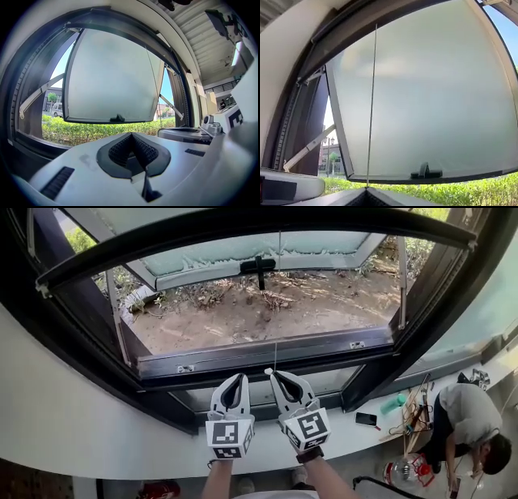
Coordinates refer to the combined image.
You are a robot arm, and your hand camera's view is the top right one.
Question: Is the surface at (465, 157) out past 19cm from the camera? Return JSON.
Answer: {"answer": true}

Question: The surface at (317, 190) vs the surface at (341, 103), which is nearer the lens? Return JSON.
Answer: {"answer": "surface at (317, 190)"}

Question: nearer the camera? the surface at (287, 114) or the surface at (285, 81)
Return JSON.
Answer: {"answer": "surface at (287, 114)"}

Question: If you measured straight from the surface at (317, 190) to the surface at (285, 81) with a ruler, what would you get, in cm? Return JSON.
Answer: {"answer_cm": 56.2}

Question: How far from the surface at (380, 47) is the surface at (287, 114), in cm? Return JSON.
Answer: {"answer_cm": 49.0}

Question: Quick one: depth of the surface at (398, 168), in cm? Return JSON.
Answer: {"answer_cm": 43.6}

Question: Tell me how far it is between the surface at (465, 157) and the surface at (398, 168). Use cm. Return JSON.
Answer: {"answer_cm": 26.1}

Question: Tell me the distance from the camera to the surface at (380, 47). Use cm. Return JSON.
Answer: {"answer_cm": 54.6}

